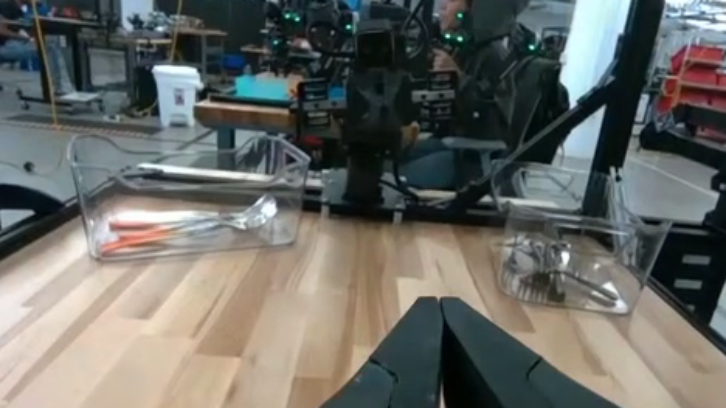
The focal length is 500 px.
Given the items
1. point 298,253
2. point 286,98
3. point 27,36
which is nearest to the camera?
point 298,253

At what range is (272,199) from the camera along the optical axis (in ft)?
2.407

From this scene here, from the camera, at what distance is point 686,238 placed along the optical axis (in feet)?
2.450

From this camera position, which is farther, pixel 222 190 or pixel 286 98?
pixel 286 98

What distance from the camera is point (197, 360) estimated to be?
395mm

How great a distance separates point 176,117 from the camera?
5148 millimetres

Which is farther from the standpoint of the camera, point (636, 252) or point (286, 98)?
point (286, 98)

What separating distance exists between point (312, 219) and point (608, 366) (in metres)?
0.438

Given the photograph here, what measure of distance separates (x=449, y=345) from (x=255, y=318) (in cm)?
40.2

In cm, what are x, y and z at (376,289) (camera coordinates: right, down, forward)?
(1.5, 9.2, 53.7)

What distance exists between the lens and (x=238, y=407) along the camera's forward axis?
0.347 meters

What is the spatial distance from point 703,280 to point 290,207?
65.7 cm

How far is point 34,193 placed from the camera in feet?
2.009

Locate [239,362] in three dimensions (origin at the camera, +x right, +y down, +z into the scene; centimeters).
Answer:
(-9.7, 12.5, 39.7)

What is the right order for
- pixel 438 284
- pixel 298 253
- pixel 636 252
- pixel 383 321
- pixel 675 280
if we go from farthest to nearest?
pixel 675 280, pixel 636 252, pixel 298 253, pixel 438 284, pixel 383 321

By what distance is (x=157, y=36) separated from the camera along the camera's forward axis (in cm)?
517.0

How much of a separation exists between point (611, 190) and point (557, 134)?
112 millimetres

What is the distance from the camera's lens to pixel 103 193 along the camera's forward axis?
74.1 centimetres

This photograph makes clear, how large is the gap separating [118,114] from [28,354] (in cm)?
552.6

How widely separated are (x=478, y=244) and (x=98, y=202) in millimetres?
531

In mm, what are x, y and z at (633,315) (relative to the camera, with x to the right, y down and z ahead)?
(295, 121, 520)

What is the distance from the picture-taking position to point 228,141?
1.801 meters

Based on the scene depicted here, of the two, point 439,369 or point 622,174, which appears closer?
point 439,369
